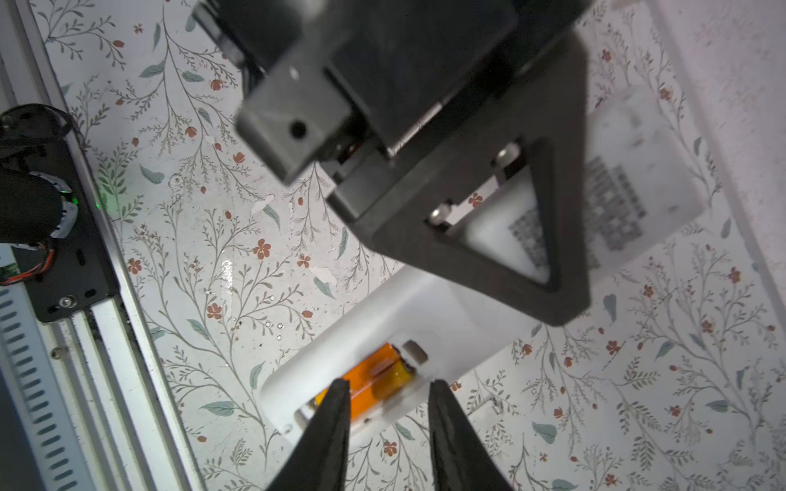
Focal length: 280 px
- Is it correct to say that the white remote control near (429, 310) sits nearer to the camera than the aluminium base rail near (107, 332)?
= yes
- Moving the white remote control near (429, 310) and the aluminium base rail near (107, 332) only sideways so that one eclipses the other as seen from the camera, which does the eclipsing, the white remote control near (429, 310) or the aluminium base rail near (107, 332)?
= the white remote control
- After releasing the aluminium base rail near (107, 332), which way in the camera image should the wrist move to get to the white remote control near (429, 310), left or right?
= right
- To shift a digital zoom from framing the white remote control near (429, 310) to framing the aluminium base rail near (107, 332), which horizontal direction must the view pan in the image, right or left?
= left
